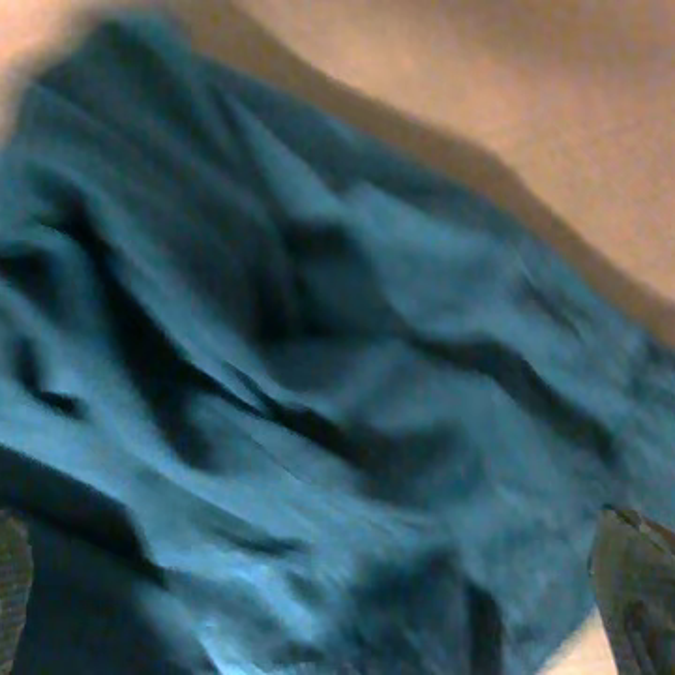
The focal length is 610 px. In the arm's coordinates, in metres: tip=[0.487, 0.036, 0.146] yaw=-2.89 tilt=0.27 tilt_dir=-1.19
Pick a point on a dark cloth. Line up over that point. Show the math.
Dark cloth: pixel (304, 405)
Where the gripper would land: (320, 363)
Error right in the image ≈ -0.006 m
Error up in the image ≈ -0.016 m
Image right, in the arm's axes = (cos(yaw), sin(yaw)) = (cos(-2.89), sin(-2.89)) = (-0.969, -0.249)
Image up, in the arm's axes = (-sin(yaw), cos(yaw)) = (0.249, -0.969)
Move = error right * image right + error up * image up = -0.006 * (-0.969, -0.249) + (-0.016) * (0.249, -0.969) = (0.002, 0.017) m
New position = tip + move = (0.487, 0.036) + (0.002, 0.017) = (0.489, 0.053) m
Length of the move = sqrt(0.002^2 + 0.017^2) = 0.017 m
Already lined up (within 0.02 m)? 0.017 < 0.02, so yes
